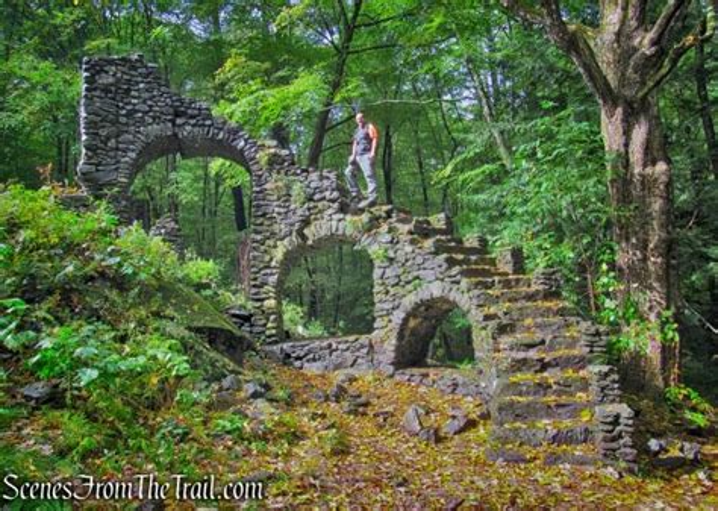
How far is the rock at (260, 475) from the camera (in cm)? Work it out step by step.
Edges: (242, 478), (273, 475)
True size ≈ 24.0 cm
Size in the image = √((273 - 242)² + (478 - 475)²) = 31 px
Focal length ≈ 550 px
Depth = focal length · true size / size in the image = 550 · 24.0 / 31 = 425.8 cm
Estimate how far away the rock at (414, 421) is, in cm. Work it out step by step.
Edges: (413, 405), (413, 434)
True size ≈ 36.4 cm
Size in the image = 434 - 405 = 29 px
Depth = focal length · true size / size in the image = 550 · 36.4 / 29 = 690.3 cm
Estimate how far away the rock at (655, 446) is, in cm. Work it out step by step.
Edges: (646, 446), (666, 446)
True size ≈ 22.5 cm
Size in the image = 666 - 646 = 20 px
Depth = focal length · true size / size in the image = 550 · 22.5 / 20 = 618.8 cm
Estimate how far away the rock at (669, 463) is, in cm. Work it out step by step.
Edges: (652, 463), (686, 463)
True size ≈ 36.0 cm
Size in the image = 686 - 652 = 34 px
Depth = focal length · true size / size in the image = 550 · 36.0 / 34 = 582.4 cm
